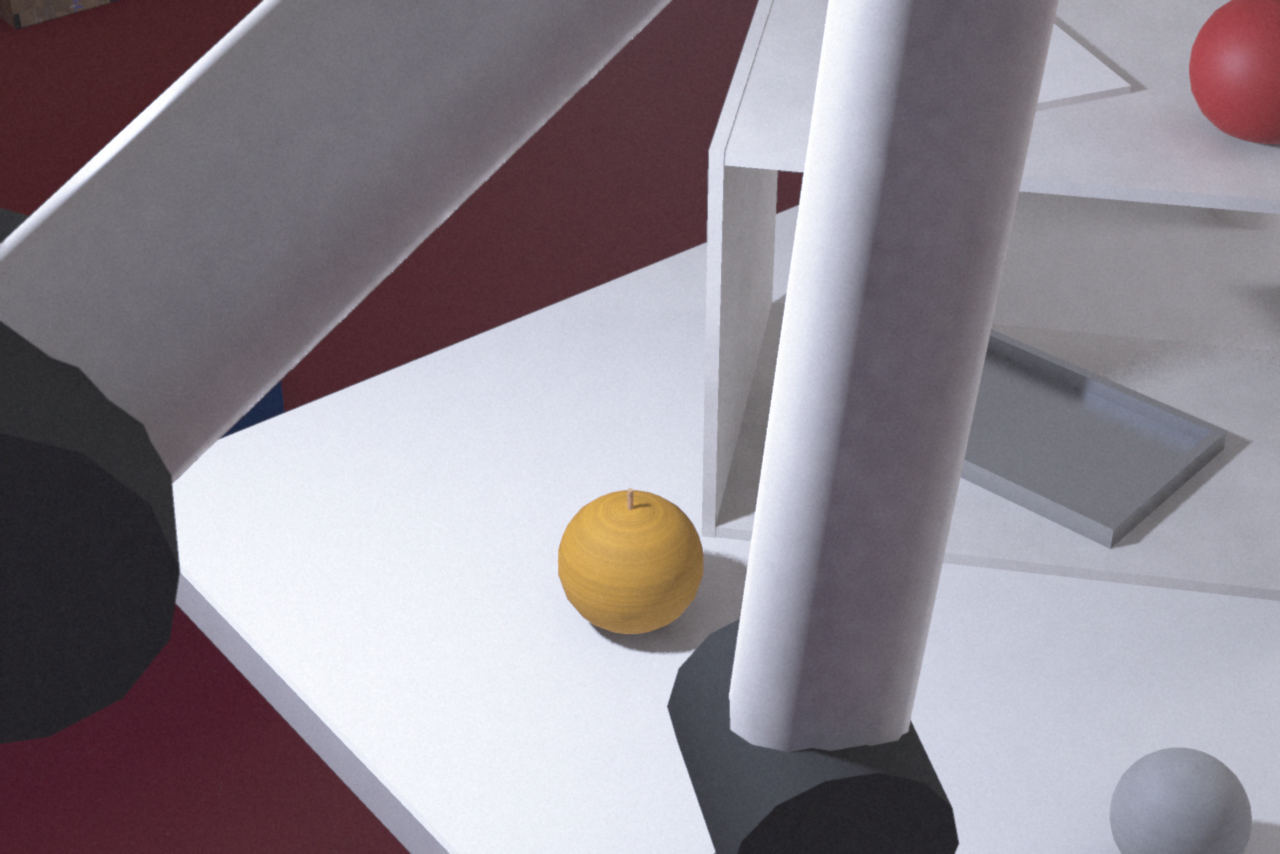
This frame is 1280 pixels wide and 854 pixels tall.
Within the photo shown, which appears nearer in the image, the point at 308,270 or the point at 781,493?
the point at 308,270

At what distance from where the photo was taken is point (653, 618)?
975mm

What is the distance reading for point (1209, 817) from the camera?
84.4 centimetres

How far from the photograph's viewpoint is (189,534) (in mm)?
1061

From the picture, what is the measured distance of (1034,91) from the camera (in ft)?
1.991

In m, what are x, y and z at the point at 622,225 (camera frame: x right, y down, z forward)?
(-0.025, -0.284, 3.128)

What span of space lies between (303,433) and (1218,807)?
503mm

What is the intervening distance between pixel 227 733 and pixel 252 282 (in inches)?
74.57

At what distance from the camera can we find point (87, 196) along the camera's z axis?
1.501 ft

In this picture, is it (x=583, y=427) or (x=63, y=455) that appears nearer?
(x=63, y=455)

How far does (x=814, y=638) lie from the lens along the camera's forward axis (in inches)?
27.39

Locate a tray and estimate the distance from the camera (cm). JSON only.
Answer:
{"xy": [1078, 443], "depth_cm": 110.5}

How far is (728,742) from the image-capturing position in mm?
743

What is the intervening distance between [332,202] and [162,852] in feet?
5.893

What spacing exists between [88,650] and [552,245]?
8.701 ft

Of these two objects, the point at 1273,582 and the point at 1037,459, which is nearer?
the point at 1273,582

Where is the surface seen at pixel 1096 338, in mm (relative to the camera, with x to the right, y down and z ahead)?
(244, -47, 1188)

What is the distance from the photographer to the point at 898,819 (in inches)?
28.58
